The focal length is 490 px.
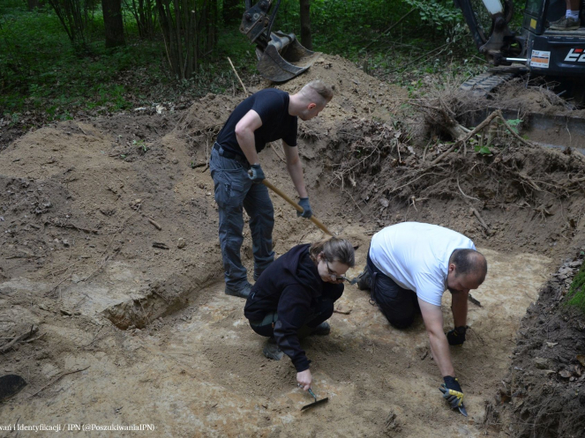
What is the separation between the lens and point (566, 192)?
477 cm

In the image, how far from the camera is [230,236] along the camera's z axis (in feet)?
12.7

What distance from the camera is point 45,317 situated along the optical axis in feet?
10.6

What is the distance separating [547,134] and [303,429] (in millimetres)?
4836

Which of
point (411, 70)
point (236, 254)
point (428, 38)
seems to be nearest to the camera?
point (236, 254)

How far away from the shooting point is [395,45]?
10507mm

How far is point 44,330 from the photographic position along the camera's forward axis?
3.12 m

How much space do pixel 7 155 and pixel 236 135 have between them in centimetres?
297

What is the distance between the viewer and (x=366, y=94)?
7.09 metres

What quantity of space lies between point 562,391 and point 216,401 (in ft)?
5.92

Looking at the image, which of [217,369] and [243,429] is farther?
[217,369]

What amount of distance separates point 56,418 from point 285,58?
6.49 metres

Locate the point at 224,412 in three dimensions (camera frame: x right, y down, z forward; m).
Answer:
(-0.38, 1.09, 2.74)

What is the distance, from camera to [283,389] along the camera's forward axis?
3.11 m

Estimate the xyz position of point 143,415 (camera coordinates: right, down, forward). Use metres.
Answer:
(-0.81, 1.07, 2.65)

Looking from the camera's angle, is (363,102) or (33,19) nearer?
(363,102)

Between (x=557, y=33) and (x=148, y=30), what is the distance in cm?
794

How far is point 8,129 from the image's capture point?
6.68 meters

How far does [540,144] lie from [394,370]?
3.28m

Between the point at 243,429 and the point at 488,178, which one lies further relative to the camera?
the point at 488,178

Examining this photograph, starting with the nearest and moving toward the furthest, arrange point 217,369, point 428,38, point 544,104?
1. point 217,369
2. point 544,104
3. point 428,38

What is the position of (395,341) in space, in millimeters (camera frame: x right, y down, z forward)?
(756, 900, 3617)

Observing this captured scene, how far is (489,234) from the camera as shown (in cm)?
492
